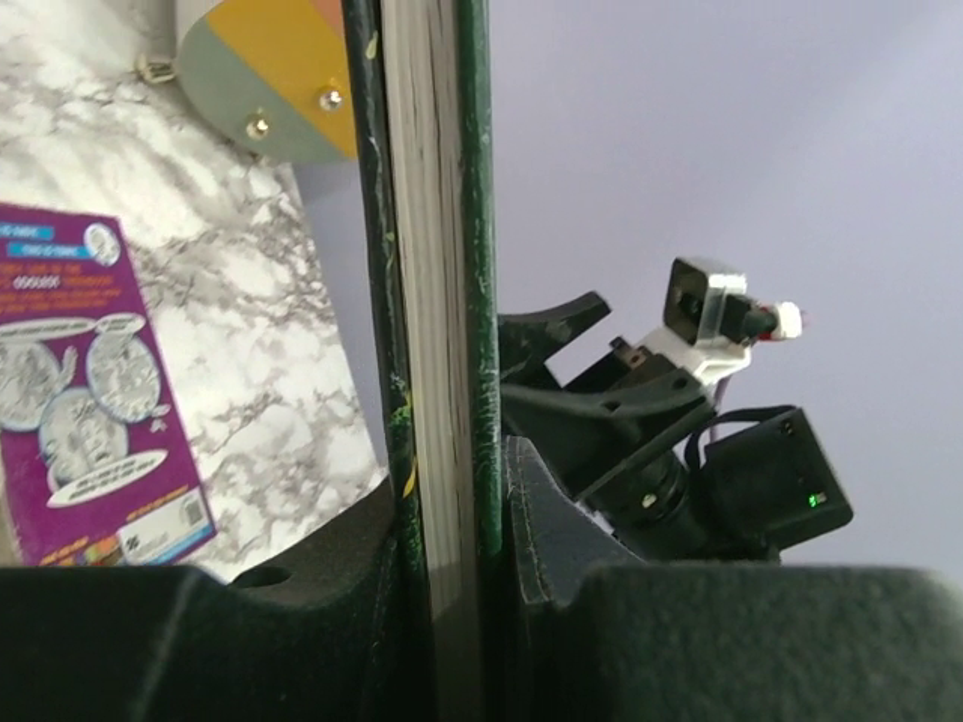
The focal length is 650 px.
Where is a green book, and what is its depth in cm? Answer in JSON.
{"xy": [417, 41], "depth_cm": 7.5}
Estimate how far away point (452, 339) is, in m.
0.085
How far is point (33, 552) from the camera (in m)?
0.278
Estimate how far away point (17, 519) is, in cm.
27.2
